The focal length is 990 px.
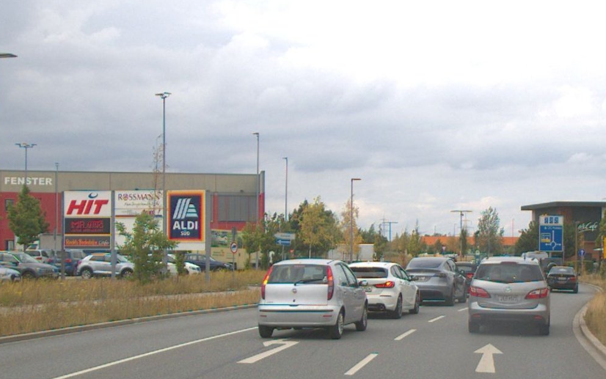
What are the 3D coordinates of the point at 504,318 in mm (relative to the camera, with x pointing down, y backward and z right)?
(2528, -19927, 4133)

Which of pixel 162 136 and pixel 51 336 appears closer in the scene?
pixel 51 336

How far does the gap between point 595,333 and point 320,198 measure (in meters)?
47.3

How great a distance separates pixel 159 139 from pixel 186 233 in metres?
5.66

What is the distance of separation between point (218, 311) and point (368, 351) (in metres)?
14.7

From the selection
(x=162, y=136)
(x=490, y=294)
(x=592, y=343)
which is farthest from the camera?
(x=162, y=136)

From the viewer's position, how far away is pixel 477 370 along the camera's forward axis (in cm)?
1354

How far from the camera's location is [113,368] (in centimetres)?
1386

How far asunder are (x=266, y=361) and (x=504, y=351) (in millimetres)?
4461

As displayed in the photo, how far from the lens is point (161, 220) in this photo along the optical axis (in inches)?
1928

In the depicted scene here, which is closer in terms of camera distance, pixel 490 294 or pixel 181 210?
pixel 490 294

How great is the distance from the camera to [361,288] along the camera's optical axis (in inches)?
815

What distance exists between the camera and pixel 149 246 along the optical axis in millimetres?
40963

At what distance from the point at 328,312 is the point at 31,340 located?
6.11 m

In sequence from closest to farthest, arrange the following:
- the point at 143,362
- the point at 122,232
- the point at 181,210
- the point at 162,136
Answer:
the point at 143,362, the point at 122,232, the point at 162,136, the point at 181,210

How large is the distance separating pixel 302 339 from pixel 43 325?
20.8 ft

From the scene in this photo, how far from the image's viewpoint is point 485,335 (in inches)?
796

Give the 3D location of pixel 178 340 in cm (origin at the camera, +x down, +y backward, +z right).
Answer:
(277, -1909, -239)

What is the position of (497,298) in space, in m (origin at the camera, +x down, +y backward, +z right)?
(2.15, -20.11, 4.02)

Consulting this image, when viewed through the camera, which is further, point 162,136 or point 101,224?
point 101,224

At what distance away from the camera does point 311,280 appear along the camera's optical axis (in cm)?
1855

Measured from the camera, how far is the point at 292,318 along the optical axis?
1853 cm

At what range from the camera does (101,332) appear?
72.5 ft
